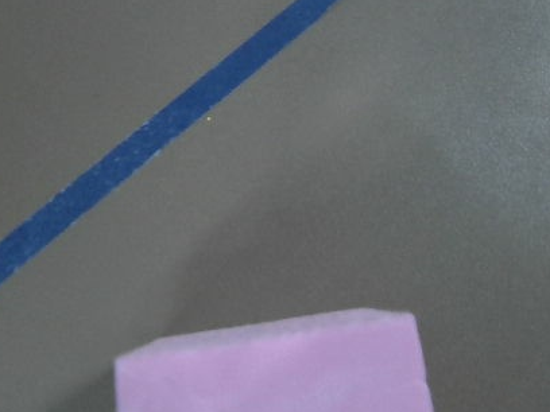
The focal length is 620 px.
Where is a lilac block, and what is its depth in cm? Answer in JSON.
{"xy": [324, 391], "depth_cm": 12.1}
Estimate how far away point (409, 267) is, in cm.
18.9
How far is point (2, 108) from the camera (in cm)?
19.3
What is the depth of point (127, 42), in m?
0.200
